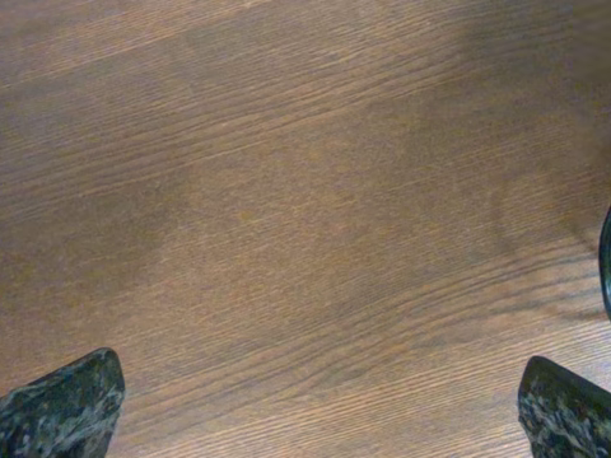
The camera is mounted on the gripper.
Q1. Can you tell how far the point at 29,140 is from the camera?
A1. It's 0.319 meters away.

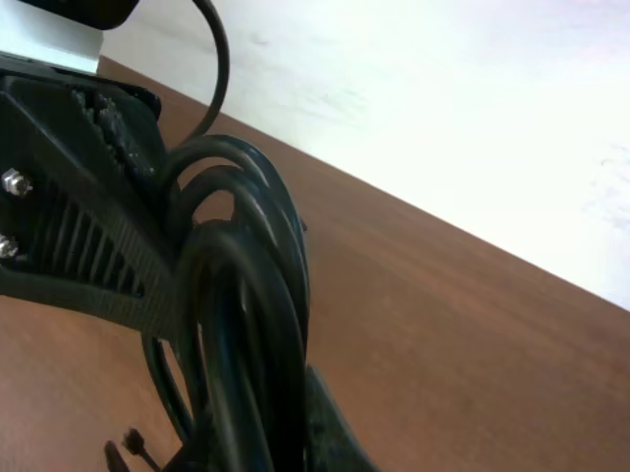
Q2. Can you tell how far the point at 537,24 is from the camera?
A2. It's 0.481 meters away.

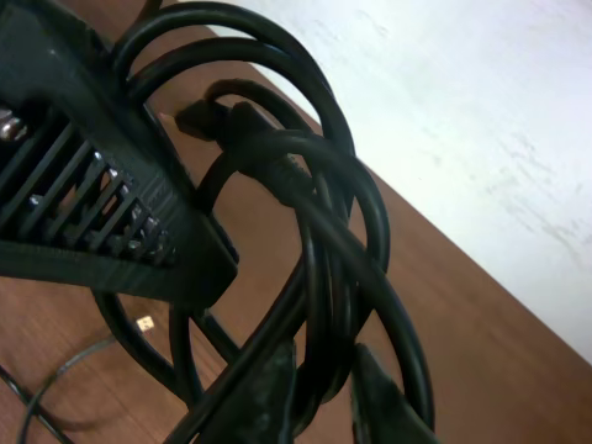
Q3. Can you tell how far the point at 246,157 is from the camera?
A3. It's 0.102 meters away.

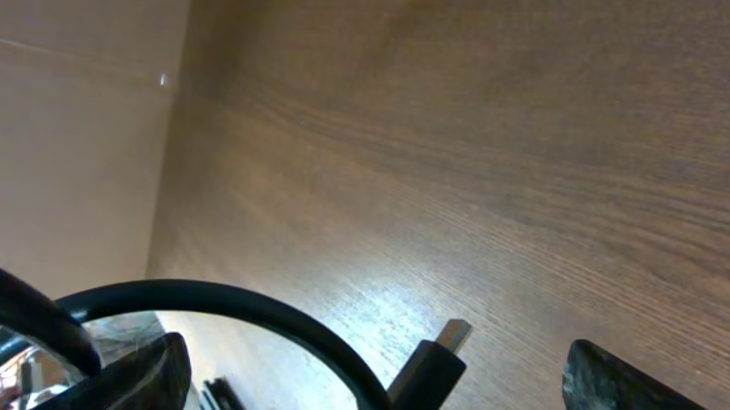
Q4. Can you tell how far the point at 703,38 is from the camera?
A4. It's 0.183 meters away.

